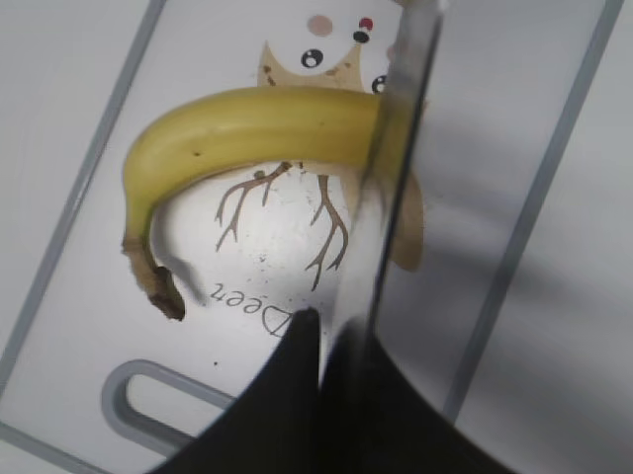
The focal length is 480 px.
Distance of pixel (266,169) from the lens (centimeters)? 24.6 centimeters
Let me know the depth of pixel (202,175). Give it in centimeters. 22.6 centimeters
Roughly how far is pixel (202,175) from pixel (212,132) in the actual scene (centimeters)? 2.1 centimeters
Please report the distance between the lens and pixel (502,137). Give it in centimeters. 24.0 centimeters
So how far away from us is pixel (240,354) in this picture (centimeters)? 24.7 centimeters
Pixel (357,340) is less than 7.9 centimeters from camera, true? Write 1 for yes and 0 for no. 0
